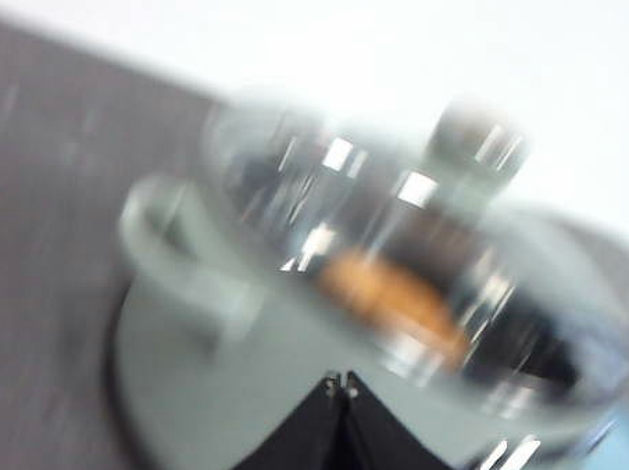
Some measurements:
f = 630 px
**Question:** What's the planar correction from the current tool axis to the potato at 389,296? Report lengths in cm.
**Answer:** Right: 2.8 cm, then down: 7.3 cm

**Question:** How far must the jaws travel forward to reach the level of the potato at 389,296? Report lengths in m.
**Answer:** ~0.223 m

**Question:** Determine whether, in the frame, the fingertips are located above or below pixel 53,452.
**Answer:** Above

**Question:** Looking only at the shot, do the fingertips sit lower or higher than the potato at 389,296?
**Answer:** Lower

